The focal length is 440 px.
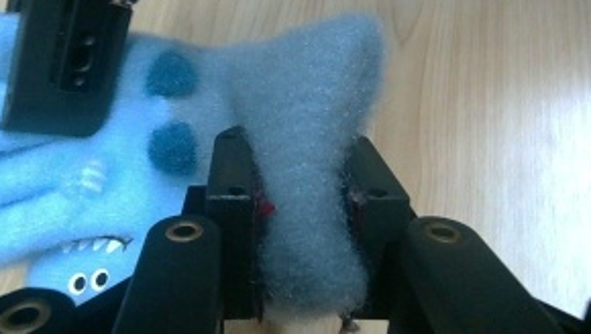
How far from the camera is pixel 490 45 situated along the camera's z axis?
0.220m

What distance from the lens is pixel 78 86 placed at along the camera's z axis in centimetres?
10.7

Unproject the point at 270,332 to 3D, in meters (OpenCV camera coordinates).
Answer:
(-0.012, 0.073, 0.198)

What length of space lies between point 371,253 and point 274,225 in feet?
0.058

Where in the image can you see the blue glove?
(151, 139)

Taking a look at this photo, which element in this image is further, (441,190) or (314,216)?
(441,190)

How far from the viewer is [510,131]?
20.4 centimetres

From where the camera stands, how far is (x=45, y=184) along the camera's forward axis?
11.8cm

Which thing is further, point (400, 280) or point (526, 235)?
point (526, 235)

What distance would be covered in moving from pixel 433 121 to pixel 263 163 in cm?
14.7

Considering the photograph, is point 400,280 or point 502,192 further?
point 502,192

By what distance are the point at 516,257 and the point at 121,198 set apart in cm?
15.3

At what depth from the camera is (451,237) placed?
0.074 metres

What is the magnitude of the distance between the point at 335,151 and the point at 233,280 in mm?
30

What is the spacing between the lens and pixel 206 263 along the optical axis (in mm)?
61

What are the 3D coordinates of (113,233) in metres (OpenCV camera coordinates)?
(-0.054, 0.020, 0.127)

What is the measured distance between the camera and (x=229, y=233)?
7.3 cm

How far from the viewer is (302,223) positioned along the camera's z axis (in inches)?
3.12
